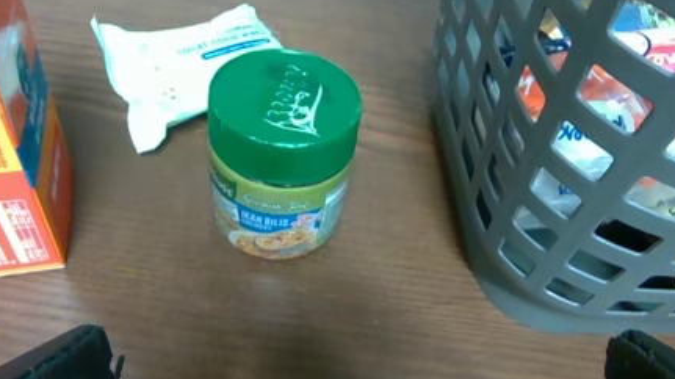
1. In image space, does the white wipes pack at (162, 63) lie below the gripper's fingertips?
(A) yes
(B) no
B
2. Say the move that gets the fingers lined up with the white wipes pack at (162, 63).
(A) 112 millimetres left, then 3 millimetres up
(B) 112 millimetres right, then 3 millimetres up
A
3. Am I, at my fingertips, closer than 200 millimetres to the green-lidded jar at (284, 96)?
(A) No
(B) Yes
B
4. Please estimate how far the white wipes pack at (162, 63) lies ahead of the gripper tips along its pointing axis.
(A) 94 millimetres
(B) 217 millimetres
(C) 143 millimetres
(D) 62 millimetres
B
